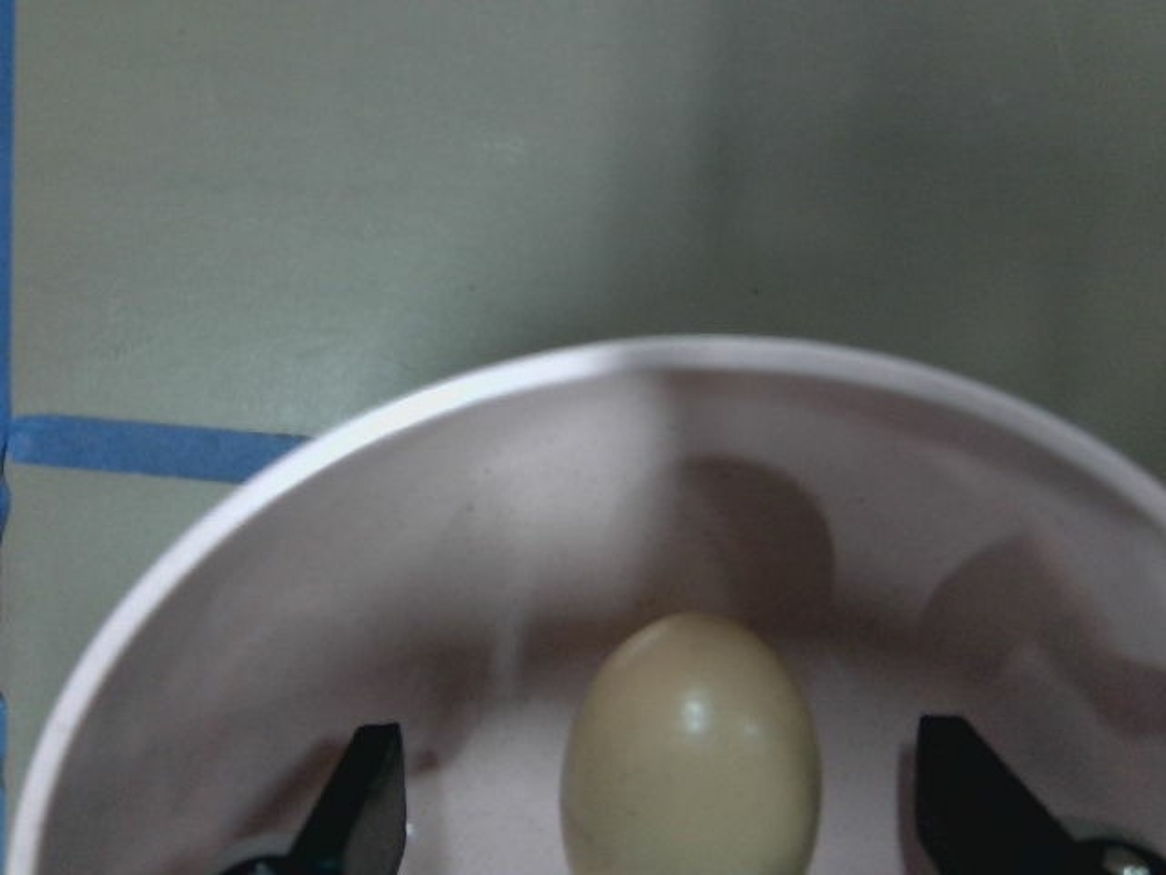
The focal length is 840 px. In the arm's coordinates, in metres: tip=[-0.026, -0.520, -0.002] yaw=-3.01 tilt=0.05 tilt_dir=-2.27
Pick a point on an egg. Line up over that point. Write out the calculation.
Egg: pixel (689, 764)
Spot straight below the gripper: (653, 743)
Offset right in the picture ~ 0.002 m
Offset up in the picture ~ 0.011 m, ignoring height (the point only appears below the landing spot because of the viewpoint)
Picture right, in the arm's axes = (cos(yaw), sin(yaw)) = (cos(-3.01), sin(-3.01)) = (-0.991, -0.131)
Picture up, in the arm's axes = (-sin(yaw), cos(yaw)) = (0.131, -0.991)
Move = offset right * picture right + offset up * picture up = 0.002 * (-0.991, -0.131) + 0.011 * (0.131, -0.991) = (-0.001, -0.011) m
New position = tip + move = (-0.026, -0.520) + (-0.001, -0.011) = (-0.027, -0.531) m
Distance to move = sqrt((-0.001)**2 + (-0.011)**2) = 0.011 m
Already lined up (within 0.02 m)? 0.011 < 0.02, so yes
